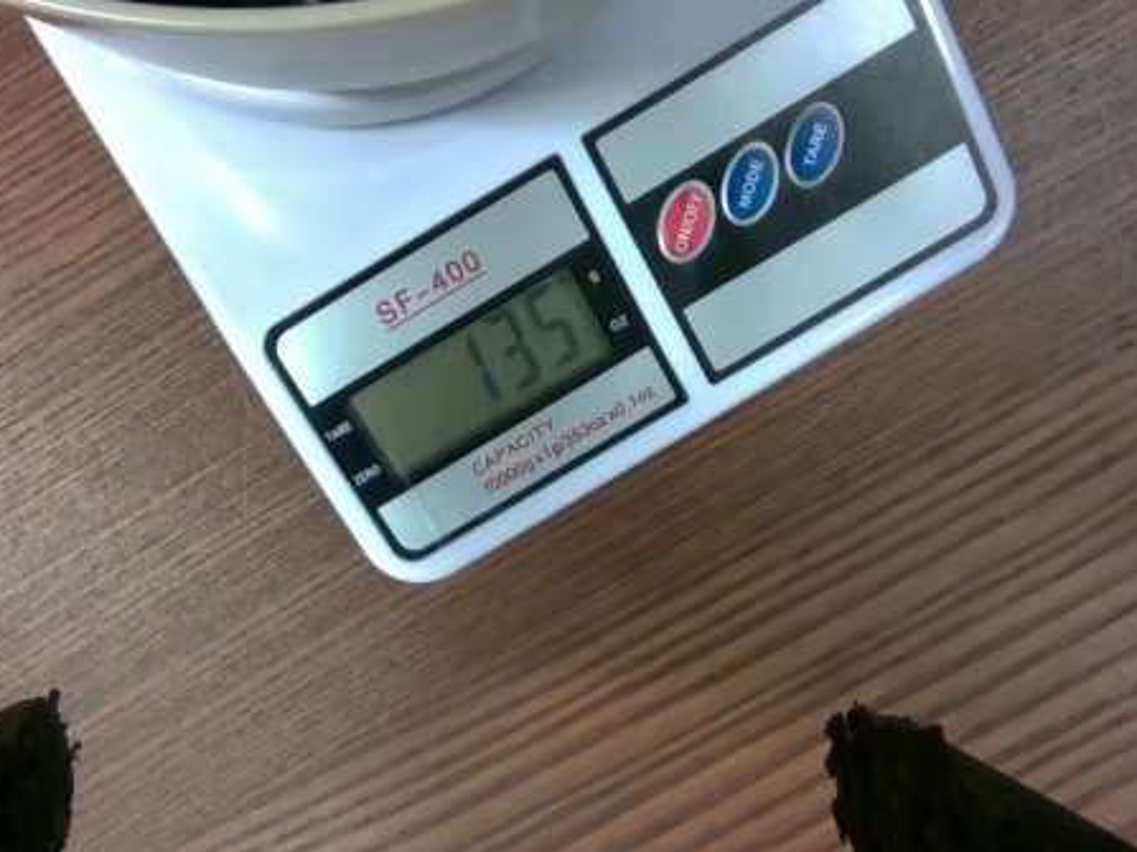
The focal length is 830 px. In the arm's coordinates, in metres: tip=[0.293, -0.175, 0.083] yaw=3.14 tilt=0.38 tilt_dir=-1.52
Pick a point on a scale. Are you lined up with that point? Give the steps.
Scale: at (512, 278)
Where the gripper would land: (478, 577)
Offset right in the picture ≈ 0.007 m
Offset up in the picture ≈ 0.064 m
Picture right, in the arm's axes = (cos(yaw), sin(yaw)) = (cos(3.14), sin(3.14)) = (-1.000, 0.002)
Picture up, in the arm's axes = (-sin(yaw), cos(yaw)) = (-0.002, -1.000)
Move = offset right × picture right + offset up × picture up = 0.007 × (-1.000, 0.002) + 0.064 × (-0.002, -1.000) = (-0.007, -0.064) m
New position = tip + move = (0.293, -0.175) + (-0.007, -0.064) = (0.286, -0.239) m
Length of the move = √((-0.007)² + (-0.064)²) = 0.064 m
Lined up (within 0.02 m)? 0.064 ≥ 0.02, so no
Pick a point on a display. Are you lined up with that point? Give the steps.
Display: at (530, 347)
Where the gripper would land: (478, 577)
Offset right in the picture ≈ 0.010 m
Offset up in the picture ≈ 0.051 m
Picture right, in the arm's axes = (cos(yaw), sin(yaw)) = (cos(3.14), sin(3.14)) = (-1.000, 0.002)
Picture up, in the arm's axes = (-sin(yaw), cos(yaw)) = (-0.002, -1.000)
Move = offset right × picture right + offset up × picture up = 0.010 × (-1.000, 0.002) + 0.051 × (-0.002, -1.000) = (-0.010, -0.051) m
New position = tip + move = (0.293, -0.175) + (-0.010, -0.051) = (0.283, -0.226) m
Length of the move = √((-0.010)² + (-0.051)²) = 0.052 m
Lined up (within 0.02 m)? 0.052 ≥ 0.02, so no
